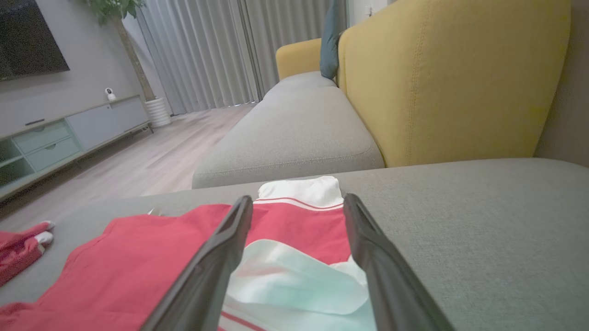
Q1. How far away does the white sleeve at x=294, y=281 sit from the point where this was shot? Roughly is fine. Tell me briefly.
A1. Close to 18 centimetres.

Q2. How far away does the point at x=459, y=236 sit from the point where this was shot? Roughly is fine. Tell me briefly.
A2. Close to 25 centimetres.

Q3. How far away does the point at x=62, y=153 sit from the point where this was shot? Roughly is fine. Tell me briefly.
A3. Close to 186 centimetres.

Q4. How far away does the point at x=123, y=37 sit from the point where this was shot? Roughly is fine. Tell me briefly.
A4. Close to 279 centimetres.

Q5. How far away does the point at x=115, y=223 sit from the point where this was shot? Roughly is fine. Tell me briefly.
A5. Close to 37 centimetres.

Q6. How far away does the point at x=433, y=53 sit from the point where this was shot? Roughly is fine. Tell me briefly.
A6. Close to 41 centimetres.

